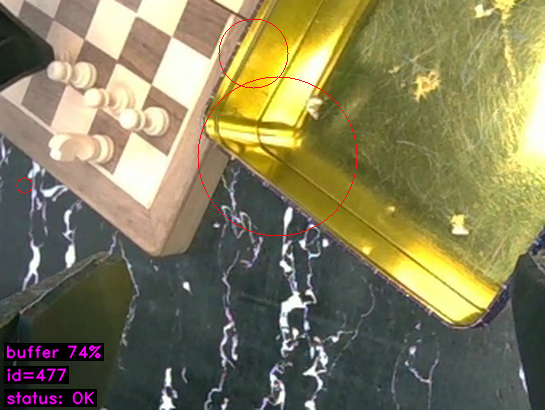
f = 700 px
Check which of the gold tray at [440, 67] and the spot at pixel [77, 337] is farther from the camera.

gold tray at [440, 67]

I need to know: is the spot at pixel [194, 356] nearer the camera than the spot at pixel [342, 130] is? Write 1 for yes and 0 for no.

0

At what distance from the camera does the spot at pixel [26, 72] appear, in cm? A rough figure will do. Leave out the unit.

40

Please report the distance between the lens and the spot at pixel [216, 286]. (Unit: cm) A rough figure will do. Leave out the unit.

41

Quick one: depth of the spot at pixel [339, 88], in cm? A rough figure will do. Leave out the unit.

37

